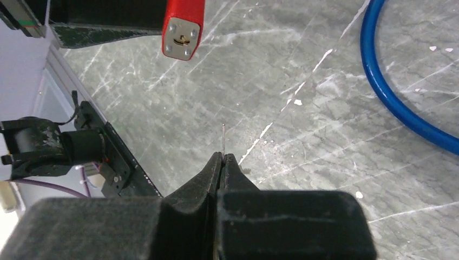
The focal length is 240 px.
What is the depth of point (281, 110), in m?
0.270
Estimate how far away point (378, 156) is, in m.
0.223
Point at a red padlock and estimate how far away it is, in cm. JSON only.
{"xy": [184, 18], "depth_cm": 11.1}
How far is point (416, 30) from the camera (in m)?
0.202
